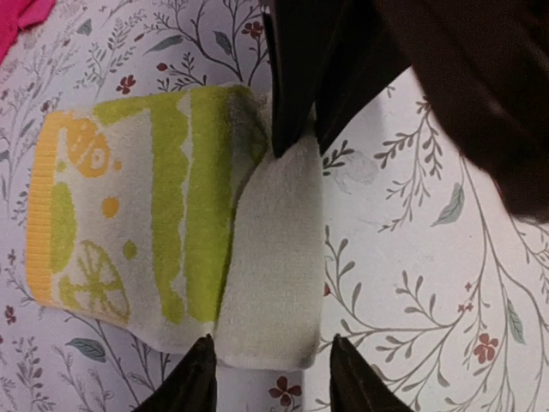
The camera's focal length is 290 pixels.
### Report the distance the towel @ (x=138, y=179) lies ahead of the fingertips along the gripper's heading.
about 66 mm

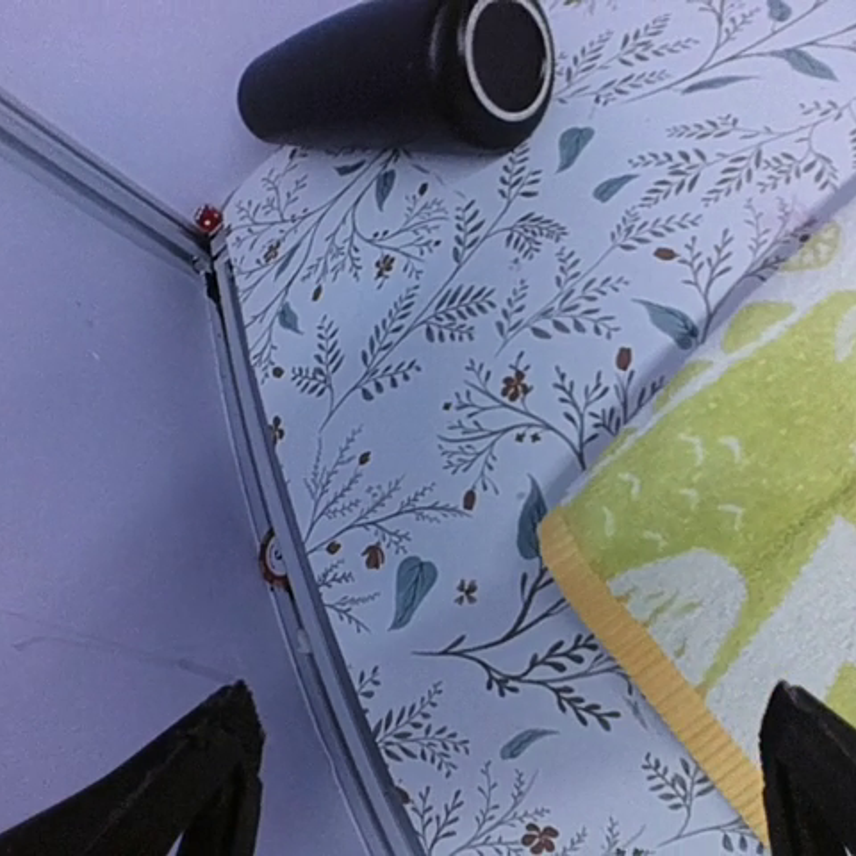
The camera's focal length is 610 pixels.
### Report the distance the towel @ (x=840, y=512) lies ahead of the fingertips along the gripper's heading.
about 91 mm

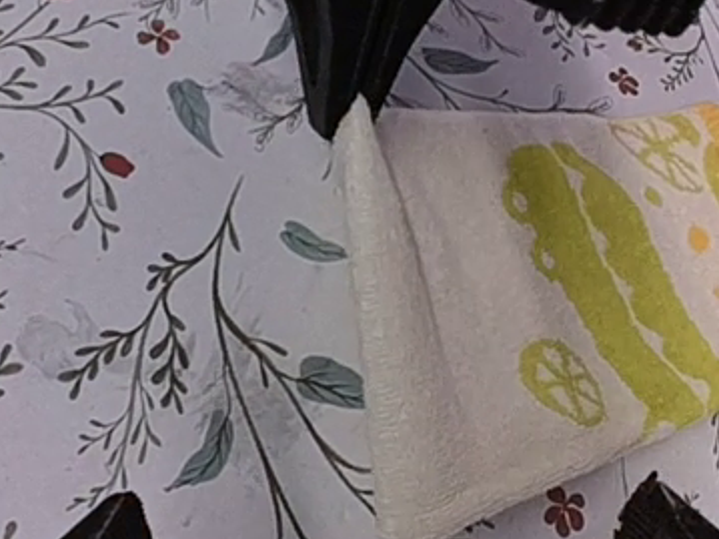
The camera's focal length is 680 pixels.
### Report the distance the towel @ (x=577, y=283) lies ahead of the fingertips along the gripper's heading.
about 130 mm

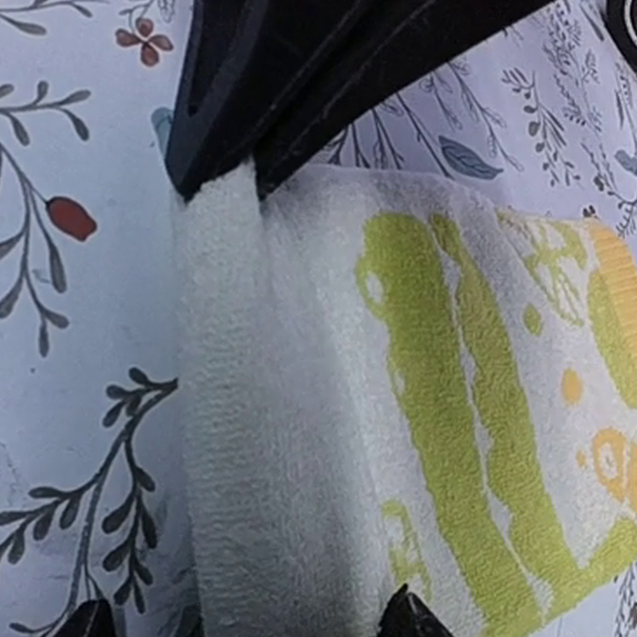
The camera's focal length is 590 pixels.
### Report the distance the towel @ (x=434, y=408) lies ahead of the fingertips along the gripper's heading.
about 51 mm

